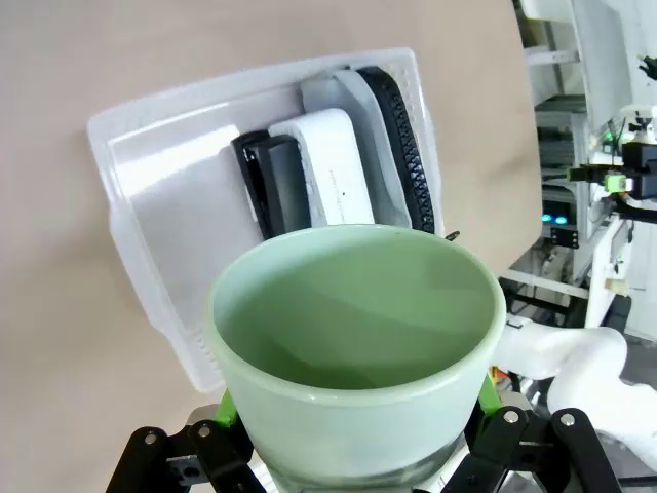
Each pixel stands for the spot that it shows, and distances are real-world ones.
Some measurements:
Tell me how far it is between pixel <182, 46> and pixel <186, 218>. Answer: Approximately 15.1cm
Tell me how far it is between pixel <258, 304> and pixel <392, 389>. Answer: Approximately 5.8cm
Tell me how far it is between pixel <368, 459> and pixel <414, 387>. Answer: Approximately 2.4cm
